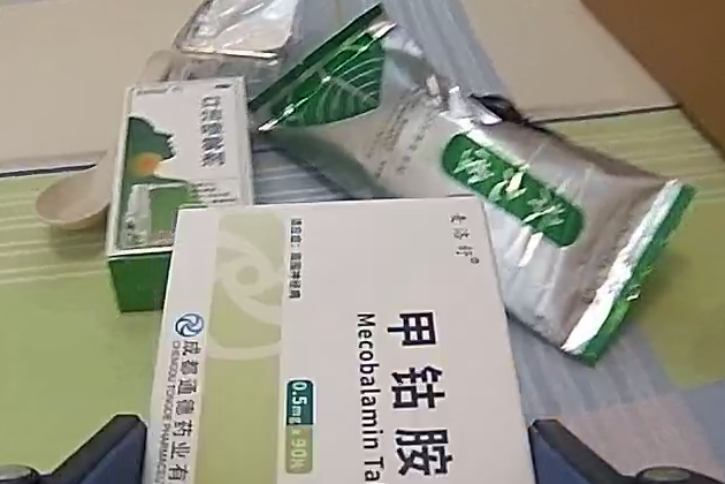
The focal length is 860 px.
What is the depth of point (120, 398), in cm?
29.0
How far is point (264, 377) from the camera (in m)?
0.156
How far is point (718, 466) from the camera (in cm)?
26.9
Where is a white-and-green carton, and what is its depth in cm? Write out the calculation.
Position in the image: (185, 150)
Edges: (113, 195), (251, 195)
Apparent size = 251 - 113 = 138 px
Physical size ≈ 5.5 cm
Depth = focal length · physical size / apparent size = 860 · 5.5 / 138 = 34.3 cm
